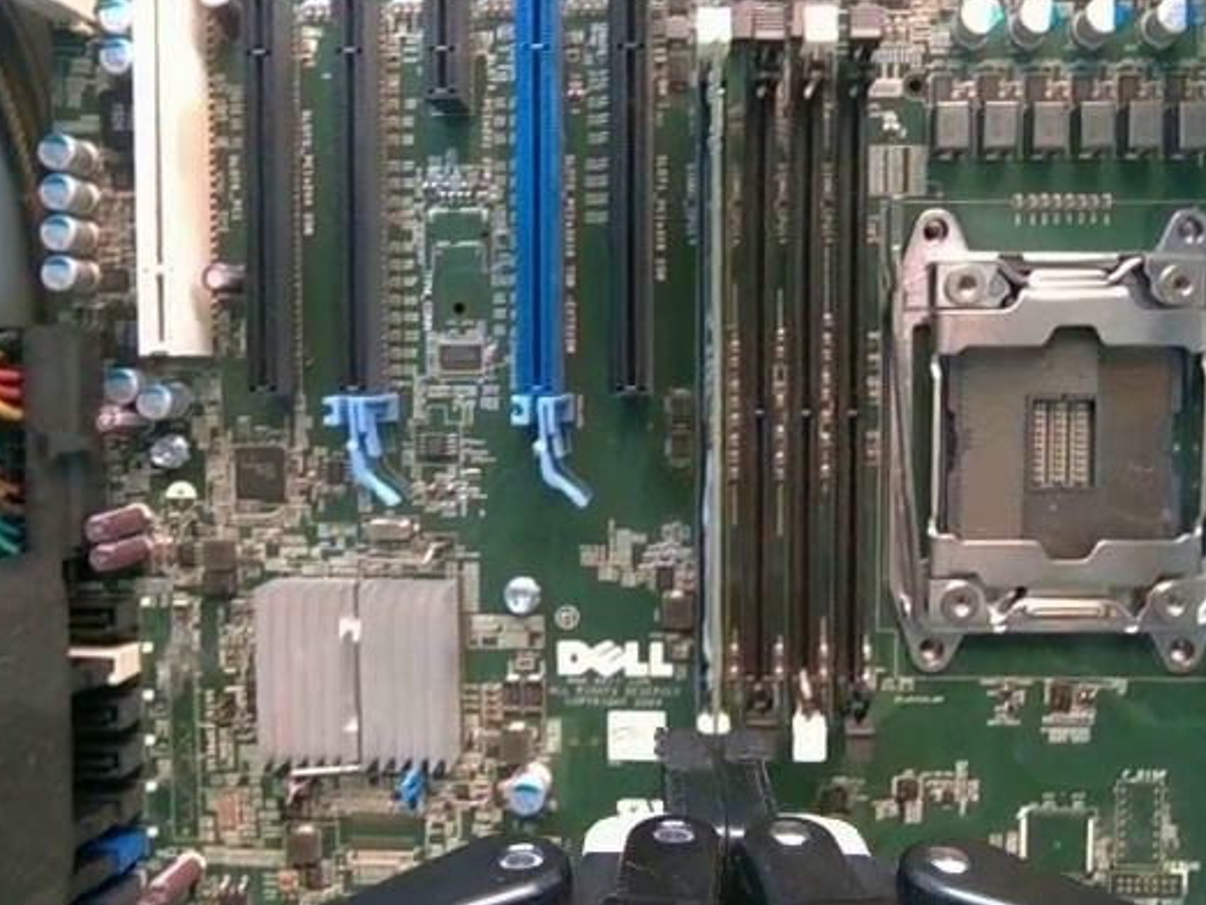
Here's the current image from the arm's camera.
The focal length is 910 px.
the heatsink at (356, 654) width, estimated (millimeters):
45
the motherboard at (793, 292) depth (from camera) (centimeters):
20.6
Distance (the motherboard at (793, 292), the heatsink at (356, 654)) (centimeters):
12.9
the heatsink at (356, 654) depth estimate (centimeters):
20.6
